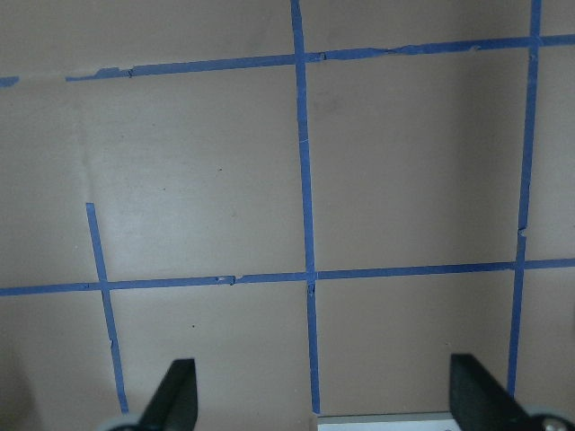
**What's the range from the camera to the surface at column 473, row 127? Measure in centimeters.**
The camera is 44.2cm from the surface at column 473, row 127.

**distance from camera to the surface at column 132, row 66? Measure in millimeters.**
About 438mm from the camera.

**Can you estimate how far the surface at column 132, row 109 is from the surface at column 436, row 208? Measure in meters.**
I'd say 0.348m.

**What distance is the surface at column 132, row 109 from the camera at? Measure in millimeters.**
Somewhere near 449mm.

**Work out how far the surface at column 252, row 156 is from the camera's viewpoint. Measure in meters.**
I'd estimate 0.457m.

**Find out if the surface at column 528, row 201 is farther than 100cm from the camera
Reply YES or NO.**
NO

